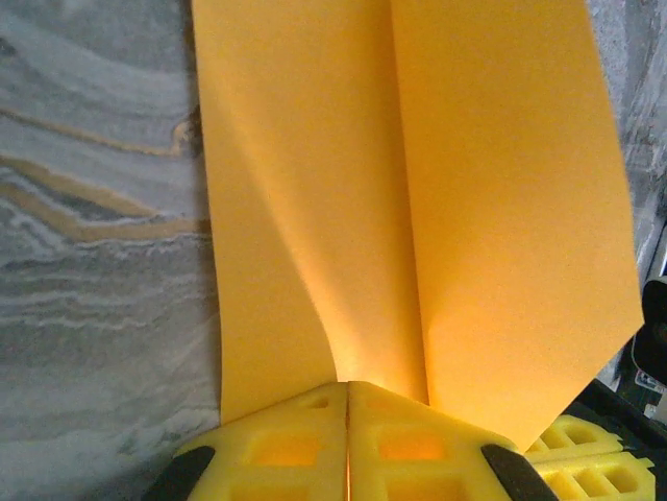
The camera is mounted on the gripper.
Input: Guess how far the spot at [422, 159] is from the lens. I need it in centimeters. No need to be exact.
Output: 9 centimeters
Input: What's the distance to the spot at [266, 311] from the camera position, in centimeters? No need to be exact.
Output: 7 centimeters
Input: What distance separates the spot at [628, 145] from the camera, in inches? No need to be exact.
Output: 8 inches
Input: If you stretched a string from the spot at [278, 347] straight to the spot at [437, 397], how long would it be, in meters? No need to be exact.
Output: 0.05 meters
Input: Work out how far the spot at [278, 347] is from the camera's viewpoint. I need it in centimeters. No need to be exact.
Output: 7 centimeters
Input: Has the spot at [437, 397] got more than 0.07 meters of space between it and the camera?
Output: yes
